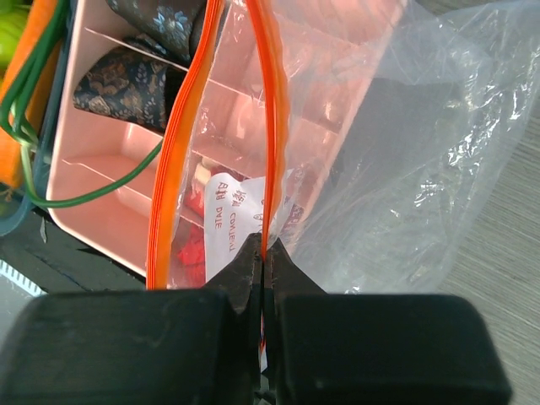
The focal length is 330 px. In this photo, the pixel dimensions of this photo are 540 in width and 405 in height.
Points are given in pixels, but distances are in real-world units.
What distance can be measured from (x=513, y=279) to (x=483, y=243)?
0.139ft

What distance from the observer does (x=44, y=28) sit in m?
0.275

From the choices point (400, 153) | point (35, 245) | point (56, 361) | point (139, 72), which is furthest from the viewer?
point (35, 245)

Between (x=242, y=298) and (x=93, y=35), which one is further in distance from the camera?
(x=93, y=35)

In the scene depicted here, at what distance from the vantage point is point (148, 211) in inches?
14.80

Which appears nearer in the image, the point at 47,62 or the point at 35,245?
the point at 47,62

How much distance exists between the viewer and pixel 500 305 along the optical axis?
0.983 ft

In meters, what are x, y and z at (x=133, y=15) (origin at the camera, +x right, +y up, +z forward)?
(-0.104, 0.140, 0.246)

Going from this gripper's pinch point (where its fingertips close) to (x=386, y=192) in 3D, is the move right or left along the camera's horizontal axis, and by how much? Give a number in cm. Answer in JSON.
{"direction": "right", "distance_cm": 11.1}

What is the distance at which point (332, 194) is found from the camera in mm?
323

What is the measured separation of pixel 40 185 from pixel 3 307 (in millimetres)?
320

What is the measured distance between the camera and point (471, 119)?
0.908 ft

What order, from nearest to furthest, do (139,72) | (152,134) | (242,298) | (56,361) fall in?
(56,361), (242,298), (139,72), (152,134)

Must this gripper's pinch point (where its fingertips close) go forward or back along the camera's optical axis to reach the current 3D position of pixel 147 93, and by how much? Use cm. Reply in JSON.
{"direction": "forward", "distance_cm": 11.2}

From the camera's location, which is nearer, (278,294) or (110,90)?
(278,294)

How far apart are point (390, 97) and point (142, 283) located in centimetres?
35.5

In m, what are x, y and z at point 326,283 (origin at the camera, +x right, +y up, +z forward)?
(0.058, -0.085, 0.342)

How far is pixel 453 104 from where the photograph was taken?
280mm

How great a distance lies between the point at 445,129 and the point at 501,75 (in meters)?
0.055

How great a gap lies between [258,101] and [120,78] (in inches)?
4.74

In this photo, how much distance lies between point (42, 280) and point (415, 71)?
52.9 cm

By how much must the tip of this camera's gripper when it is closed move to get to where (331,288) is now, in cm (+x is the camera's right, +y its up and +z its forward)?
(6.5, -7.2, 19.5)

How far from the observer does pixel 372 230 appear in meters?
0.323

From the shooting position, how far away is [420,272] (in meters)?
0.316

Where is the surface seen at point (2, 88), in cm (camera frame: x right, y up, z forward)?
(-24.2, 10.3, 29.5)

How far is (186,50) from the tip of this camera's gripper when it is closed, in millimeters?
185

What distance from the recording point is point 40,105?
0.290 metres
